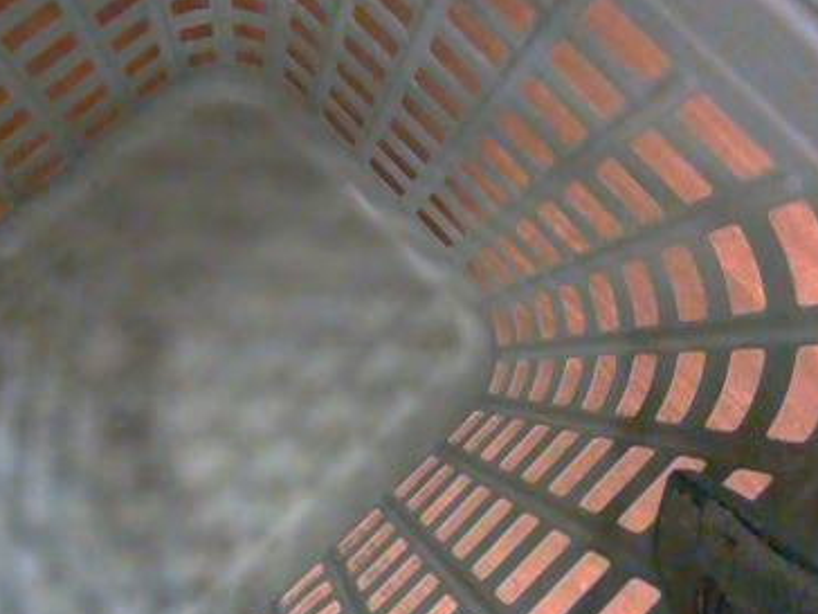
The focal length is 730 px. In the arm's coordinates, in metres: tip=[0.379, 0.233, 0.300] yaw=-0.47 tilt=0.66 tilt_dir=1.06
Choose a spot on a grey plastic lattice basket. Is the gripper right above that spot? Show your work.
Grey plastic lattice basket: pixel (657, 120)
Where the gripper would land: (285, 436)
Error right in the image ≈ 0.097 m
Error up in the image ≈ 0.090 m
Image right, in the arm's axes = (cos(yaw), sin(yaw)) = (cos(-0.47), sin(-0.47)) = (0.892, -0.453)
Image up, in the arm's axes = (-sin(yaw), cos(yaw)) = (0.453, 0.892)
Move = error right * image right + error up * image up = 0.097 * (0.892, -0.453) + 0.090 * (0.453, 0.892) = (0.127, 0.036) m
Goal = tip + move = (0.379, 0.233) + (0.127, 0.036) = (0.506, 0.269) m
Length of the move = sqrt(0.127^2 + 0.036^2) = 0.132 m
Lined up (within 0.02 m)? 0.132 >= 0.02, so no
